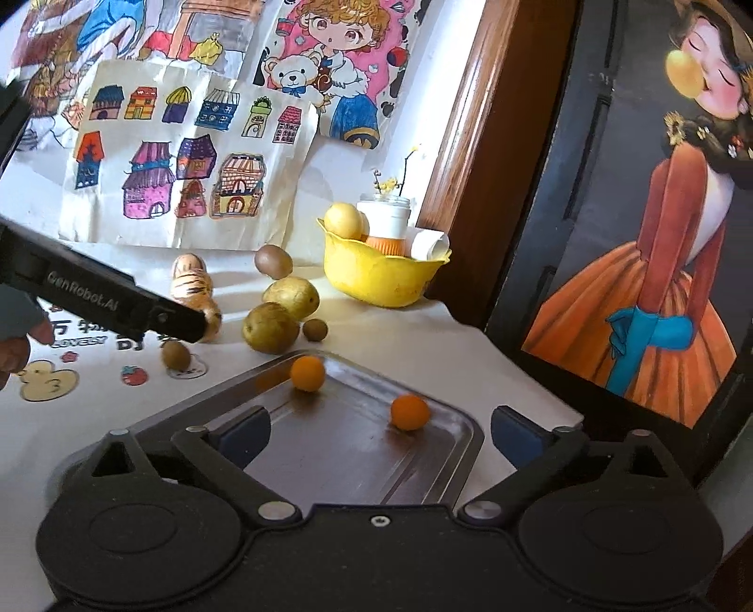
How far do you reckon the yellow bowl at (388, 281) is from the small orange at (409, 411) in millimetres? Digits only. Answer: 247
how wide is the small orange at (409, 411), more than 20 mm? Yes or no? Answer: Yes.
Which of the small orange at (409, 411) and the large yellow-green fruit at (294, 294) is at the front, depth-wise? Answer: small orange
Which is farther away in this picture, the yellow bowl or the metal tray? Answer: yellow bowl
